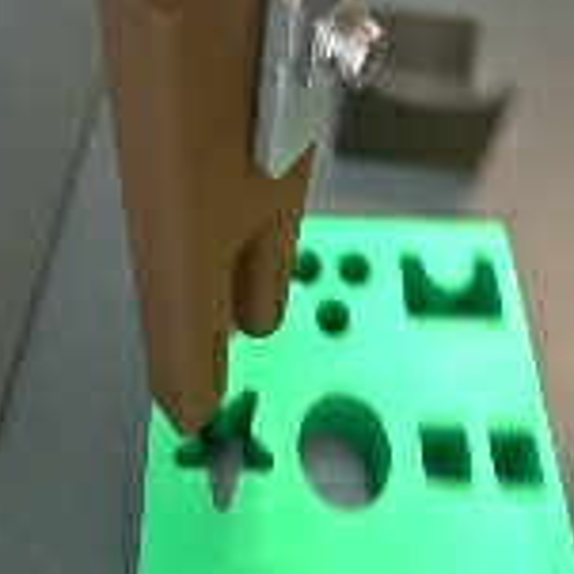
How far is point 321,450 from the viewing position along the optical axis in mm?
396

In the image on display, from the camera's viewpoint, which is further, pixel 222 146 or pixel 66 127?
pixel 66 127

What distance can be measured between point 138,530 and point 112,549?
0.018m

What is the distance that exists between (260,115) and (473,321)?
32.1 cm

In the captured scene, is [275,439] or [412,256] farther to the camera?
[412,256]

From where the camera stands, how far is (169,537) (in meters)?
0.322

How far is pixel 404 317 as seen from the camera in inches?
15.29

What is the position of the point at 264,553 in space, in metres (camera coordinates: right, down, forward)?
(-0.013, 0.104, 0.325)

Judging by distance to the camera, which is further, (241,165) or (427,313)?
(427,313)

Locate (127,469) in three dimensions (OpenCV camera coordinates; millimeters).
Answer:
(-103, 88, 382)

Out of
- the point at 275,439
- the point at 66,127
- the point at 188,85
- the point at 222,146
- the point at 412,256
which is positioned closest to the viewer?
the point at 188,85

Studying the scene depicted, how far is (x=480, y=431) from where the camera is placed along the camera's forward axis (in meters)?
0.364

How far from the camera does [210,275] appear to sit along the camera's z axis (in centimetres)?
17.5

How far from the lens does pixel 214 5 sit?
0.115 meters

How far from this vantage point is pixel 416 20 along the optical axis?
523 mm

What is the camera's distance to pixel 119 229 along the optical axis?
45.0 cm

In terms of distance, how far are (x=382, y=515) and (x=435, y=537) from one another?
0.092 ft

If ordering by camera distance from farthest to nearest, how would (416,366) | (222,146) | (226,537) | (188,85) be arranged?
(416,366) > (226,537) > (222,146) > (188,85)

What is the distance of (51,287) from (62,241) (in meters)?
0.031

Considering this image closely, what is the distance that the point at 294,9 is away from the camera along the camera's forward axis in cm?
12.0

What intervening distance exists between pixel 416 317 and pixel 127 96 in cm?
32.8

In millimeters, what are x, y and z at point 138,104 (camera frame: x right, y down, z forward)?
(-33, -30, 127)

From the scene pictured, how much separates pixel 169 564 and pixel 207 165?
221 mm
